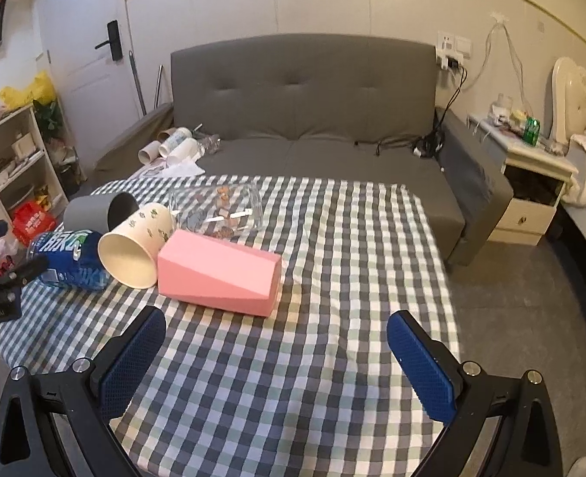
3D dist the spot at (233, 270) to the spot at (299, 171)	665 millimeters
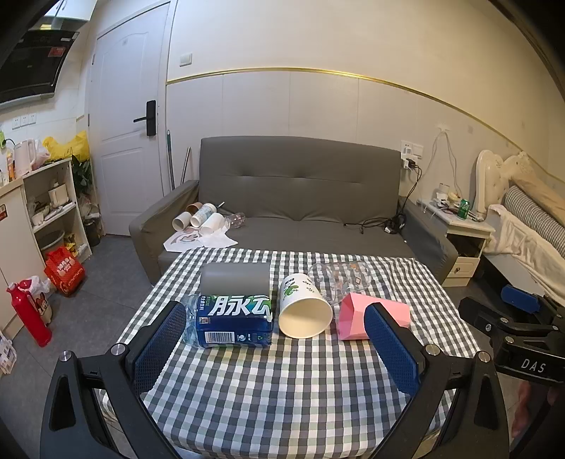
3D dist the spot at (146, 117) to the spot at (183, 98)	301 millimeters
